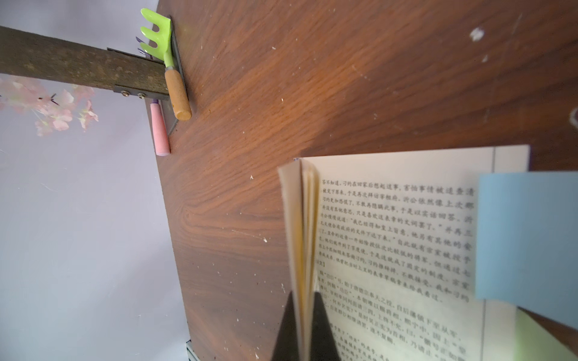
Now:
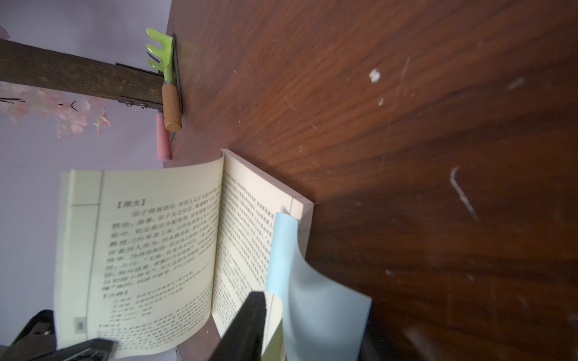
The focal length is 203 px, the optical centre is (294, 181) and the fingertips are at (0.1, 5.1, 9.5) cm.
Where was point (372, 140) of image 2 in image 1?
[474, 96]
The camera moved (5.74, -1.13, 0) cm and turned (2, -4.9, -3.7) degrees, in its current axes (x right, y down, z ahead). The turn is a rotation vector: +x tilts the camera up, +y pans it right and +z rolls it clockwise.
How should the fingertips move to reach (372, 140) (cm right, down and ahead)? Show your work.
Match in image 1: (474, 96)
Lens distortion: small
Without the rotation = (474, 96) rotated by (-2, 4.9, 3.7) degrees = (510, 110)
Shift in x = 510 − 372 = 138 px
Pixels from centre = 510 − 294 = 216 px
Depth = (focal length × move right − pixels from centre × move ahead) ÷ shift = (203 × 5.74 − 216 × 0) ÷ 138 = (1165.22 − 0) ÷ 138 = 1165.22 ÷ 138 = 8.4 cm
Right of the camera = (x − centre x) × depth ÷ focal length = (372 − 294) × 8.4 ÷ 203 = 3.2 cm
Down from the camera = (y − centre y) × depth ÷ focal length = (140 − 181) × 8.4 ÷ 203 = -1.7 cm
From the fingertips = (right, down, depth) − fingertips = (3.2, -1.7, 8.4) − (0.1, 5.1, 9.5) = (3.1, -6.8, -1.1) cm
Between the fingers? no
